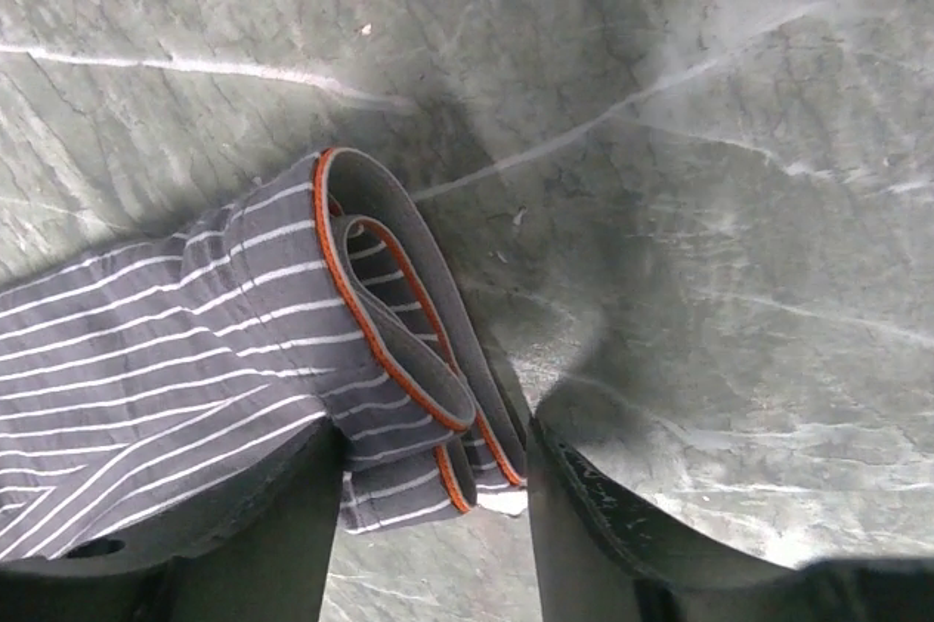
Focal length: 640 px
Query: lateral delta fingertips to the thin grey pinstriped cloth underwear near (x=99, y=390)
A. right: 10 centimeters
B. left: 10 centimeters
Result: B. left: 10 centimeters
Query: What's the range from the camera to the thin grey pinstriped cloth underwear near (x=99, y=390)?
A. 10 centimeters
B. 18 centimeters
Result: B. 18 centimeters
